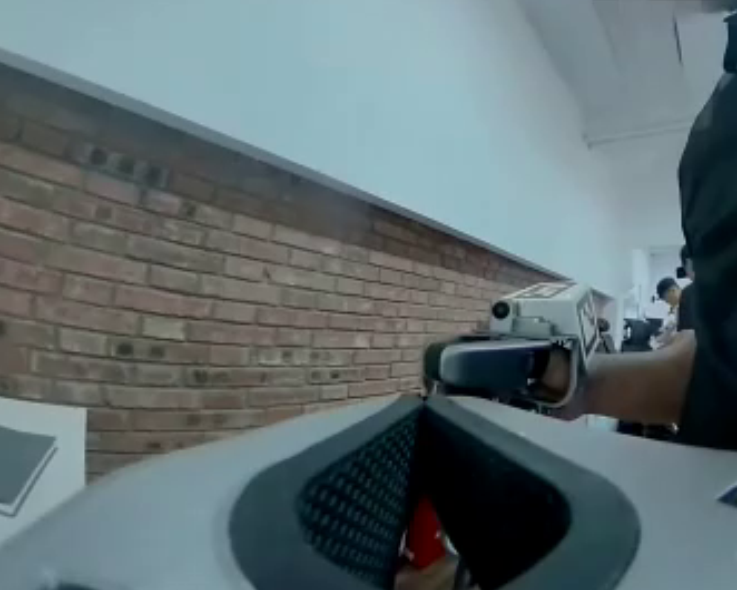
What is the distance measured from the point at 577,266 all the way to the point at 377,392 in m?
2.081

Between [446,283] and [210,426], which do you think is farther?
[446,283]

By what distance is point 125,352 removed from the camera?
2.388ft

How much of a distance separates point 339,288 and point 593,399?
0.895 m

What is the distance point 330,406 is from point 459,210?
2.864 ft

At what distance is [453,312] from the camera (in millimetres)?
1539

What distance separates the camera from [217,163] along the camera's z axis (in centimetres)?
80.4

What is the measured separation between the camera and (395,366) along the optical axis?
51.72 inches

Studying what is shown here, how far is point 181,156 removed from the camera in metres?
0.745

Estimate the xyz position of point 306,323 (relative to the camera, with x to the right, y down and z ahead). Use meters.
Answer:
(-0.190, 0.090, 1.042)

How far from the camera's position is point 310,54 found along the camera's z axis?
76.8cm

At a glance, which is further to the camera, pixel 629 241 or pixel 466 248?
pixel 629 241

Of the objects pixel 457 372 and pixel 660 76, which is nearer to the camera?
pixel 457 372

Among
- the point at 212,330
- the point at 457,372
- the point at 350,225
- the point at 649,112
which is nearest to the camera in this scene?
the point at 457,372

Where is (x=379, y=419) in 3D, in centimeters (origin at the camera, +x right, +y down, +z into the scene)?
(0.3, 3.6, 9.7)

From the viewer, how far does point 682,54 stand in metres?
1.198

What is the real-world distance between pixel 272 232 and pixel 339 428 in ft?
2.984

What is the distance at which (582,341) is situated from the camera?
0.834 feet

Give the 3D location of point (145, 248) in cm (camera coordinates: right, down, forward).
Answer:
(-52.6, -9.2, 73.1)

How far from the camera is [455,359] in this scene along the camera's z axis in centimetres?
21.6

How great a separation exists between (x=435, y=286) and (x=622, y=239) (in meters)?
3.532

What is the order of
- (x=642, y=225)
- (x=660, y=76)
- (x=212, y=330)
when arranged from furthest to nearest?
(x=642, y=225) > (x=660, y=76) > (x=212, y=330)

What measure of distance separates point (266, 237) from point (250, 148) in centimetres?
26.2
